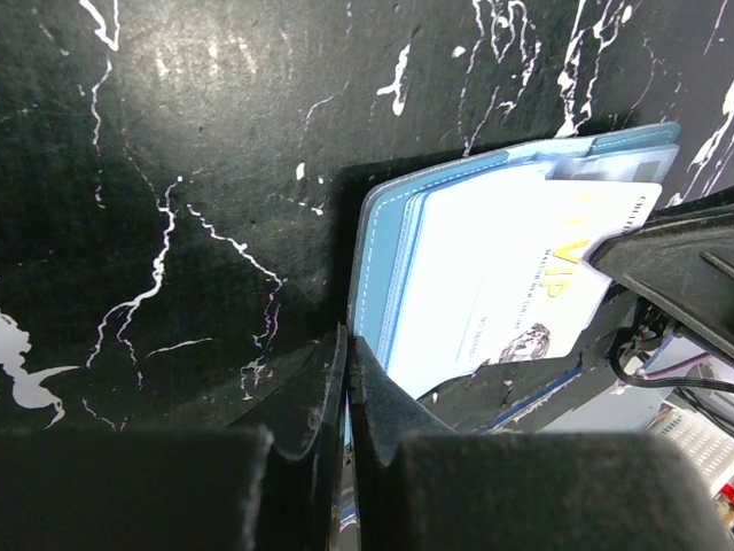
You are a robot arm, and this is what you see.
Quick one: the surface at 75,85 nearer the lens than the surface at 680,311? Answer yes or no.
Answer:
Yes.
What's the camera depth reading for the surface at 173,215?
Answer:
10.2 centimeters.
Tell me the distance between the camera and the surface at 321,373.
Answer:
10.7 centimeters.
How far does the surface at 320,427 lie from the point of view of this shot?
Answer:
7.8 centimeters.
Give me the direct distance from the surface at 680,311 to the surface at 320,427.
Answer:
16.7 centimeters.
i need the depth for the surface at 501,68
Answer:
13.7 centimeters.
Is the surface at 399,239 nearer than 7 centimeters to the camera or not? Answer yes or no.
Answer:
No.
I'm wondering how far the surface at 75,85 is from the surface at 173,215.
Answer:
3.1 centimeters.
